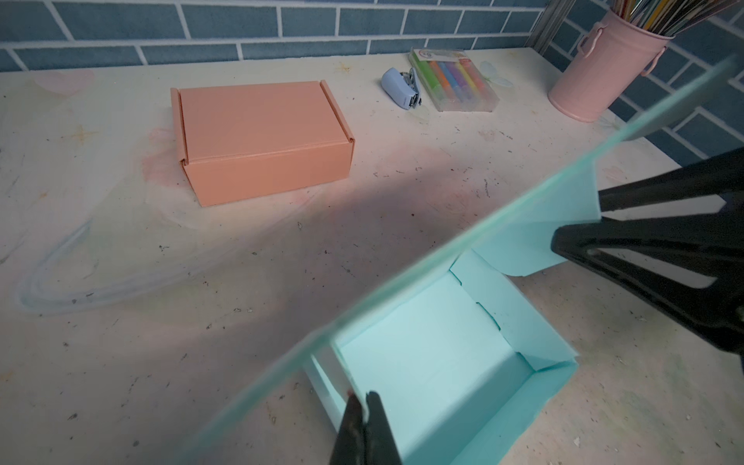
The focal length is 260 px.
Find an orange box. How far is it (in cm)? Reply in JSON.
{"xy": [264, 139], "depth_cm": 23.8}
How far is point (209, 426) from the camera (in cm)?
16.6
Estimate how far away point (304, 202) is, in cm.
26.5
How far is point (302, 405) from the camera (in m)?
0.18
